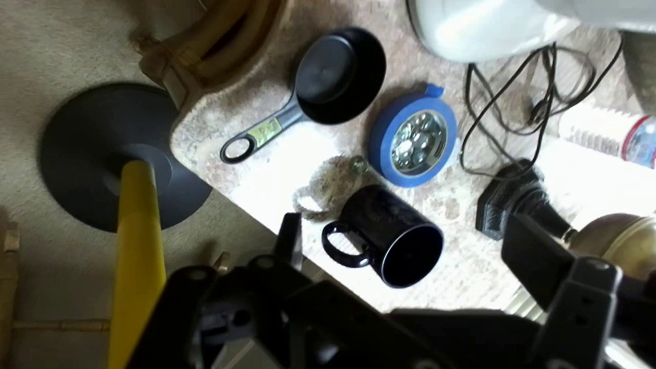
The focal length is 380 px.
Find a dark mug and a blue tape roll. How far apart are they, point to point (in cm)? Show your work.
Dark mug: pixel (406, 258), depth: about 43.2 cm
Blue tape roll: pixel (413, 103), depth: about 39.7 cm
Difference in the image plane: about 17.0 cm
Depth difference = 43.2 - 39.7 = 3.5 cm
Distance = sqrt(difference in the image plane^2 + depth difference^2) = sqrt(17.0^2 + 3.5^2) = 17.4 cm
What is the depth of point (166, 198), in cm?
88.9
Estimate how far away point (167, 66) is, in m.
0.472
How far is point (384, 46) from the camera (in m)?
0.380
